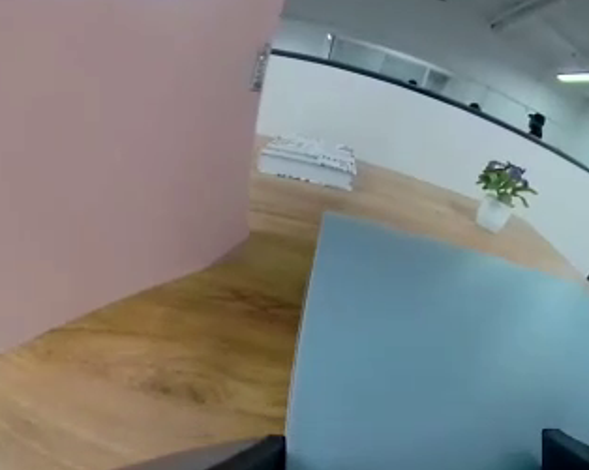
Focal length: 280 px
Estimate how far from the lens point x=314, y=66 is. Answer in m. Leave out the unit.
0.724
What depth does the camera see point x=359, y=319 at in m? Leave out the unit.
0.111
Tell me the distance between the camera and point x=479, y=405. Answer in m. Leave out the unit.
0.073
What depth would a depth sensor at the camera report for point x=254, y=221 in m? Leave out the unit.
0.360
What is the depth value of point x=301, y=264 in m? Leave out the unit.
0.290
What's the distance from my viewpoint to point x=325, y=251 in m? Leave out the unit.
0.147
Give me the range from the camera to point x=211, y=379. Answer in m. Leave out the unit.
0.169
